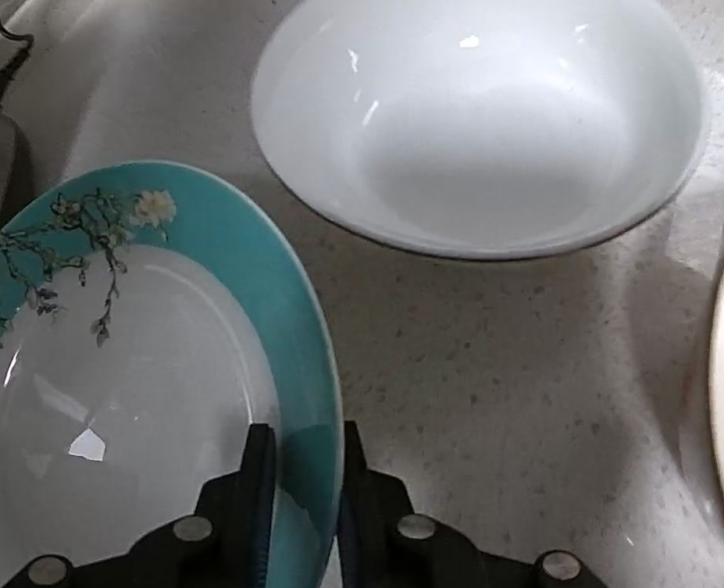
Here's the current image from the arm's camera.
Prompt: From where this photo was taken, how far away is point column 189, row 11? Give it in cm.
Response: about 30.3 centimeters

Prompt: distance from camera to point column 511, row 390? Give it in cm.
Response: about 15.2 centimeters

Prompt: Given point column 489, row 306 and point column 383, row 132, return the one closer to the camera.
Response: point column 489, row 306

